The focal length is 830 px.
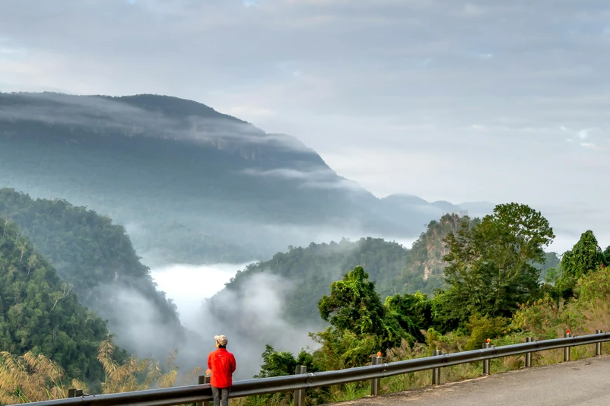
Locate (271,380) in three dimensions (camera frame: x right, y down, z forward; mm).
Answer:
(-578, 2890, 13763)

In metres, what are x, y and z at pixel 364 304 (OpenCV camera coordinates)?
(3.98, 6.93, 58.11)

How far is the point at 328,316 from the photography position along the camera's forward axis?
6155cm

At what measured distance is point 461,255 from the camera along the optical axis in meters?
73.1

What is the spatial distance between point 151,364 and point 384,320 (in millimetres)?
25274

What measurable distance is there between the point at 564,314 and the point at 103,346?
101 ft

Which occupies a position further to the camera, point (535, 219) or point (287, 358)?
point (535, 219)

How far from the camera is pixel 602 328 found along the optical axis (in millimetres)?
41562

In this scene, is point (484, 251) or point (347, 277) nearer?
point (347, 277)

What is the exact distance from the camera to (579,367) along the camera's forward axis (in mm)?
22778

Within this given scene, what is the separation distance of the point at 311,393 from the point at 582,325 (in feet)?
87.4

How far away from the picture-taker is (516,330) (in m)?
50.5

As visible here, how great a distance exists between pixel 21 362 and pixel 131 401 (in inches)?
2692

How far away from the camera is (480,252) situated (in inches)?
2868

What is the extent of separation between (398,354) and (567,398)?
18.9 m

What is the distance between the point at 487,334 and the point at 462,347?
2.74 meters

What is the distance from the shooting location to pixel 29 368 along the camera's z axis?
230ft

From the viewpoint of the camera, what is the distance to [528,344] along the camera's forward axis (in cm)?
2282

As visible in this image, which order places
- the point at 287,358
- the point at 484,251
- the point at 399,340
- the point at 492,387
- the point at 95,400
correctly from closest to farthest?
the point at 95,400
the point at 492,387
the point at 287,358
the point at 399,340
the point at 484,251

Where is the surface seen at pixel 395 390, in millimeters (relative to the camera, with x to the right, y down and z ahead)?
(1988, 4213, 19298)

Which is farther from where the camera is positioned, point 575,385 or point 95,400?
point 575,385

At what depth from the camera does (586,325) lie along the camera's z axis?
4436cm

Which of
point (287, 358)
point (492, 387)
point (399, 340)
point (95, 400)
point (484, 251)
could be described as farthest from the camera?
point (484, 251)
